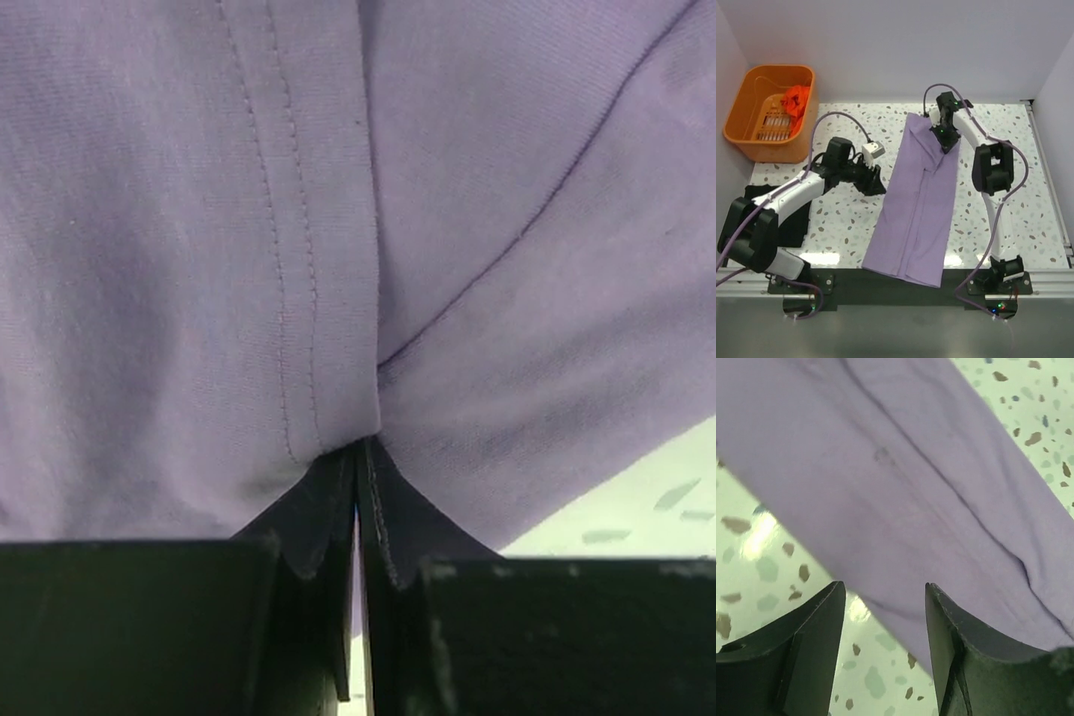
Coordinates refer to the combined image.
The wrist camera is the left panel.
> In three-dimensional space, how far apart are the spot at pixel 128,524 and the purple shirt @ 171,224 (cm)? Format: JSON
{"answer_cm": 8.6}
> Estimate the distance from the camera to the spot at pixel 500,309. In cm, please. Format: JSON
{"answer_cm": 12.5}
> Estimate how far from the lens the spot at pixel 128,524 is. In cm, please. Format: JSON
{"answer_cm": 15.6}
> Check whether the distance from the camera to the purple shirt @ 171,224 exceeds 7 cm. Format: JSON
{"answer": true}
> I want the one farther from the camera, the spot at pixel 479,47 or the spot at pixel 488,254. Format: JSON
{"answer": "spot at pixel 488,254"}
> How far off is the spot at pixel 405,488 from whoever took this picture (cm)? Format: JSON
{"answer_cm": 10.0}
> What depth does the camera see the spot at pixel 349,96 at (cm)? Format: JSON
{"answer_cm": 10.1}
